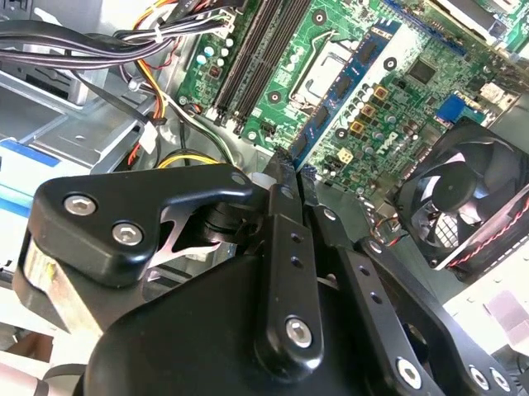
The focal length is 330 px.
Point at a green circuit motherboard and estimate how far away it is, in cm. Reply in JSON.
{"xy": [386, 129], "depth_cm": 31.8}
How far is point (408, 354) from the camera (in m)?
0.069
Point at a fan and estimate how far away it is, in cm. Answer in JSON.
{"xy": [473, 172], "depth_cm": 23.1}
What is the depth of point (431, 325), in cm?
9.1
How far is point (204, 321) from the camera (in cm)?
6.4
